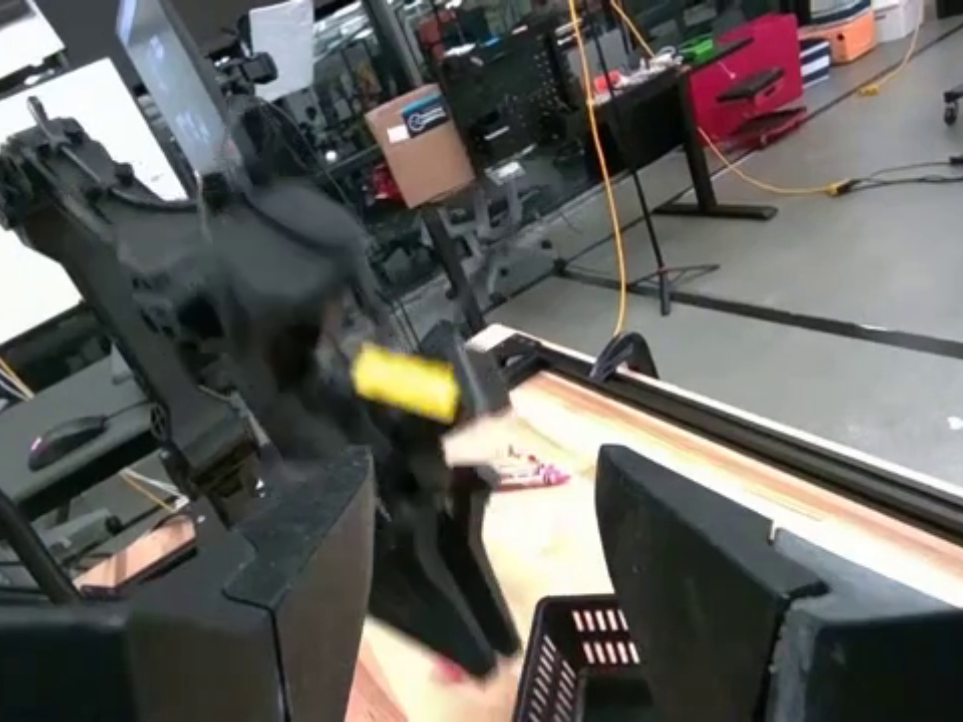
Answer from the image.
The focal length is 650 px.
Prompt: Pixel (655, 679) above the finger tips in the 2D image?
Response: No.

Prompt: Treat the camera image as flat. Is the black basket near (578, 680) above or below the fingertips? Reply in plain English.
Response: In the camera image, the black basket near (578, 680) is below the fingertips.

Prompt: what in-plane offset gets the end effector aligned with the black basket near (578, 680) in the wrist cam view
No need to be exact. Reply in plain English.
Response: Needs 78 millimeters to the right and 266 millimeters down to point at the black basket.

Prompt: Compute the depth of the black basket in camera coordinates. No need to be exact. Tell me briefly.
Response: I'd estimate 394 millimeters.

